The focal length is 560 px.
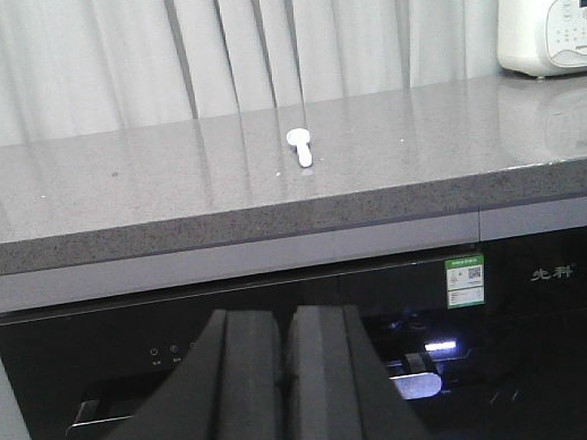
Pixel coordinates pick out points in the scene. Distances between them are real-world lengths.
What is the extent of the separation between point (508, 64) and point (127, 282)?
0.87 metres

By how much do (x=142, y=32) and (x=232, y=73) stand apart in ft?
0.68

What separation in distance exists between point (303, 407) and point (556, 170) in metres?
0.63

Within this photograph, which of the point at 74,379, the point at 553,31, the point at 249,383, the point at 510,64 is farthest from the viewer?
the point at 510,64

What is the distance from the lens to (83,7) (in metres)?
1.18

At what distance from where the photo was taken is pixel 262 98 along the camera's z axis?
1233 millimetres

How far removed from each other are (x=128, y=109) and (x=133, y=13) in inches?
8.27

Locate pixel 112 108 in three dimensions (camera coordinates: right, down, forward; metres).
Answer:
(-0.407, -0.251, 1.250)

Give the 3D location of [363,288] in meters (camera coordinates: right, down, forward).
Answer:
(0.084, 0.084, 0.680)

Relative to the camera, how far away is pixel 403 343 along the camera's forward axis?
2.337ft

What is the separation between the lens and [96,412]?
704mm

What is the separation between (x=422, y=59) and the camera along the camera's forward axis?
121.0 cm

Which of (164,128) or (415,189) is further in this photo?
(164,128)

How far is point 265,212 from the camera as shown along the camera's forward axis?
64.4cm

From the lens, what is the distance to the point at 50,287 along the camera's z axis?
0.67 metres

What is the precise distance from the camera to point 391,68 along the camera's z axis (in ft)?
3.99

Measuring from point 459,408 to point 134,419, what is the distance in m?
0.76

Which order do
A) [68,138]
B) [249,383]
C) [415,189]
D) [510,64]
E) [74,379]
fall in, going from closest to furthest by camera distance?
1. [249,383]
2. [415,189]
3. [74,379]
4. [510,64]
5. [68,138]

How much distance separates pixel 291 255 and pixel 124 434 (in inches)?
23.51

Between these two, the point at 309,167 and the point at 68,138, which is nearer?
the point at 309,167

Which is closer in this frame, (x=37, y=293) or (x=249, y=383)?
(x=249, y=383)

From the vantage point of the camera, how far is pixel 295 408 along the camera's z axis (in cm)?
8.4

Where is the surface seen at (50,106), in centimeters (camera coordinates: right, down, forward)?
(-54.4, -25.5, 124.3)
